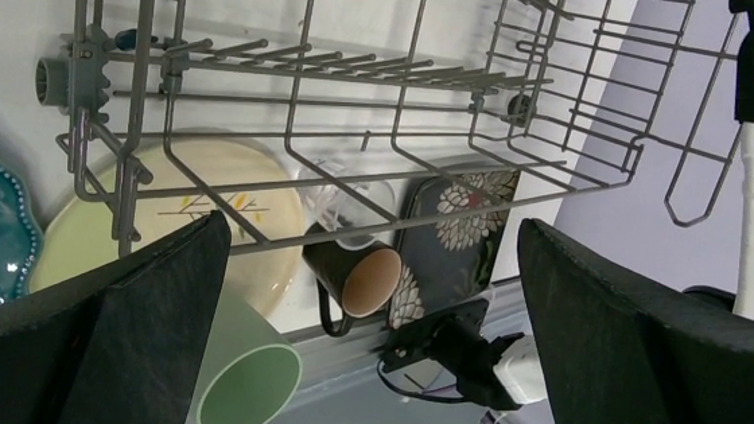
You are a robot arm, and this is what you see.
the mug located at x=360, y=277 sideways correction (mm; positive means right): -23
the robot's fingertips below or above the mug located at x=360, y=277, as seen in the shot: above
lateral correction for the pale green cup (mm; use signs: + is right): -102
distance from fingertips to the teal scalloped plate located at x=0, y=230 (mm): 270
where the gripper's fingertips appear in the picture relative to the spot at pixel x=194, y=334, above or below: above
